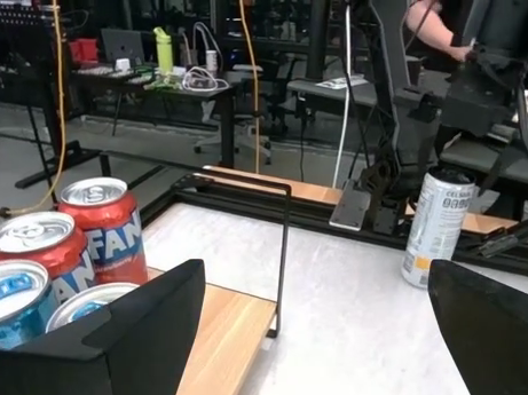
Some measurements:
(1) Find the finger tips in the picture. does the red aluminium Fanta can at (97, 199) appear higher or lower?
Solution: higher
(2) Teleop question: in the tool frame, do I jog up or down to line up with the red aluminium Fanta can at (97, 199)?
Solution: down
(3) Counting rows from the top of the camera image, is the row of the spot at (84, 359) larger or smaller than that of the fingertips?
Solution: larger
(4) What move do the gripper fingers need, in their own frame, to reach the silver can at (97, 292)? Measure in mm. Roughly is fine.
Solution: 105 mm left / 50 mm down / 68 mm forward
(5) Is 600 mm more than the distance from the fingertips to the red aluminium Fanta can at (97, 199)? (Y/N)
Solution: Y
